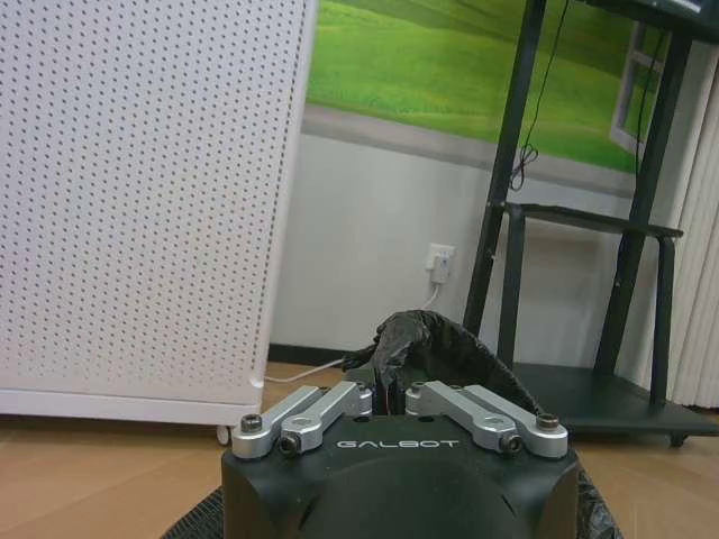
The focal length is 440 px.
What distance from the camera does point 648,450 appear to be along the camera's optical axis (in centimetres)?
116.5

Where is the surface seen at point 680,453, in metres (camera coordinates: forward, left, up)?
(1.188, -0.862, -0.477)

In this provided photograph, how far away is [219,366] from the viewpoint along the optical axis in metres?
0.803

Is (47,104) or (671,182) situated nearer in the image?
(47,104)

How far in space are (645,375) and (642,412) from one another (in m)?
0.324

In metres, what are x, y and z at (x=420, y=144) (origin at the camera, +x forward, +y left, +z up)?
(1.346, -0.180, 0.403)

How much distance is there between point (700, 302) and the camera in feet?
4.817

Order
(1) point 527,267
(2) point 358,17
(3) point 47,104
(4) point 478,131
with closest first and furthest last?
(3) point 47,104
(2) point 358,17
(4) point 478,131
(1) point 527,267

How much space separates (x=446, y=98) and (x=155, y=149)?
0.919 meters

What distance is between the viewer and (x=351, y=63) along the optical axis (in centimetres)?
126.9

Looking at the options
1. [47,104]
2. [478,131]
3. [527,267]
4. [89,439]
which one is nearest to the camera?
[47,104]

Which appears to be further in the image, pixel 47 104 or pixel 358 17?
pixel 358 17

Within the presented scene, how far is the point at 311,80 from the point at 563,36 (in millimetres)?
815

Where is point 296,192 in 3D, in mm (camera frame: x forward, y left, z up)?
(1280, 189, 243)

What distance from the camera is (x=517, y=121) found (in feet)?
4.087

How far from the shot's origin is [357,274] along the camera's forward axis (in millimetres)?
1373

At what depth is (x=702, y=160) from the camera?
139.0cm

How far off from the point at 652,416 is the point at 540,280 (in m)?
0.516

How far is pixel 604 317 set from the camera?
1490 millimetres

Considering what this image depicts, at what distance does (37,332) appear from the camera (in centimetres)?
73.3

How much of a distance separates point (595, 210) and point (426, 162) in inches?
24.56

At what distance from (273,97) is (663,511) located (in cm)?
110.7
